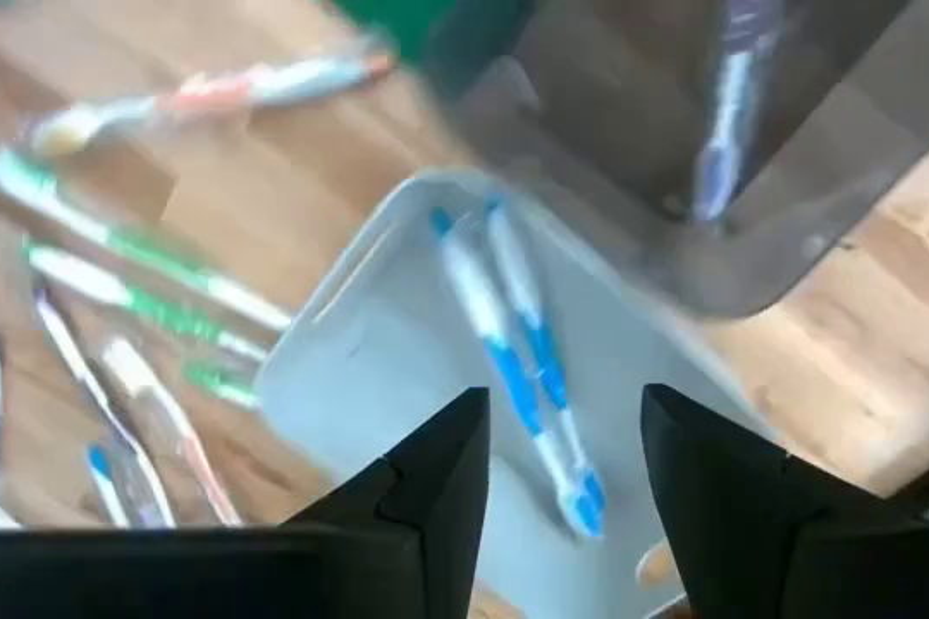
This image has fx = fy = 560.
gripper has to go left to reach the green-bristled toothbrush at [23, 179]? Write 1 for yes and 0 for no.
1

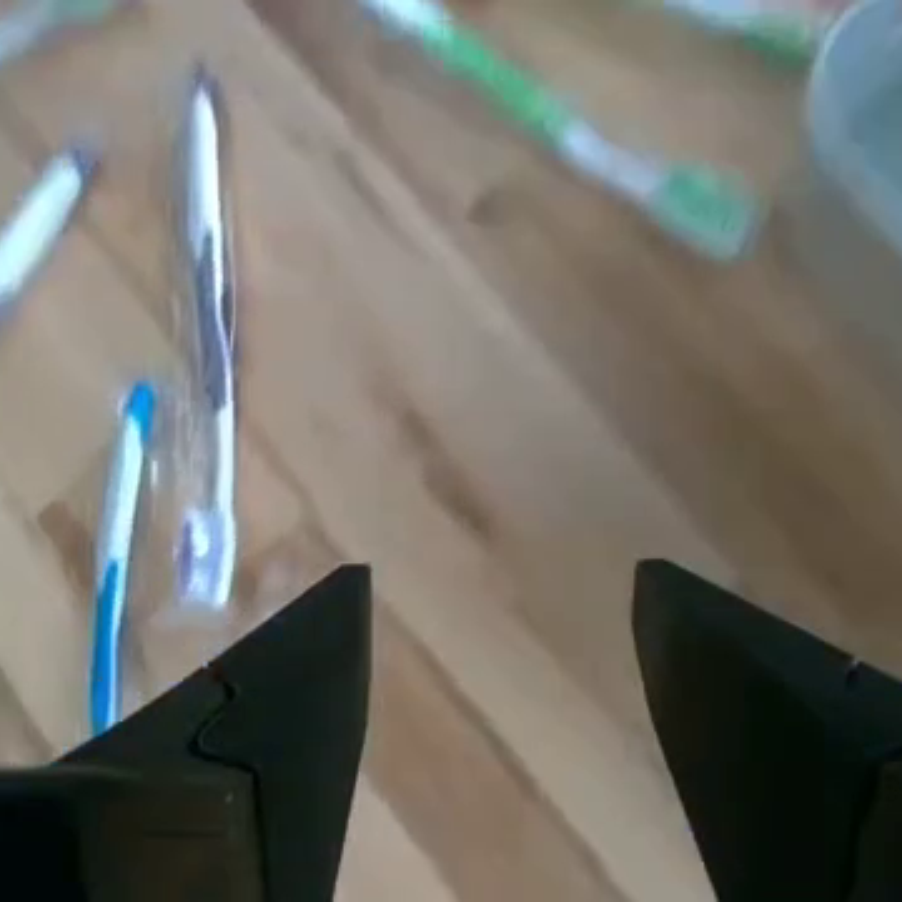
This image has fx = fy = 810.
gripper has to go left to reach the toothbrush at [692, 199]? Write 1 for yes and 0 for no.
0

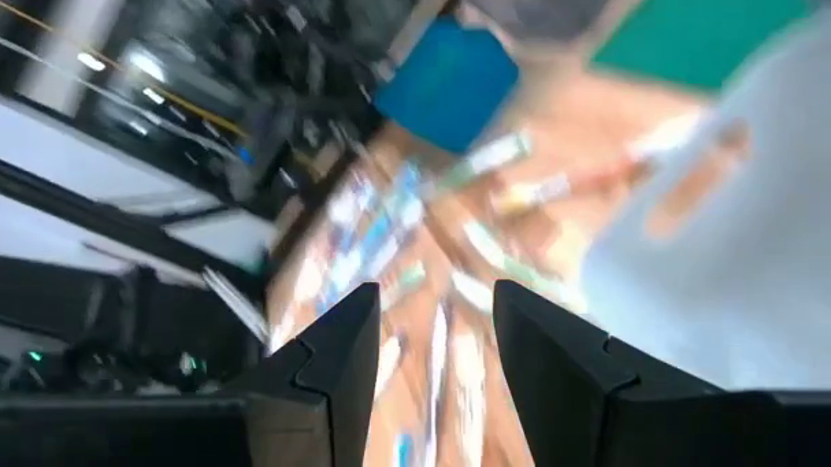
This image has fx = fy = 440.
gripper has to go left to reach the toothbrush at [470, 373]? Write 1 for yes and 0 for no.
0

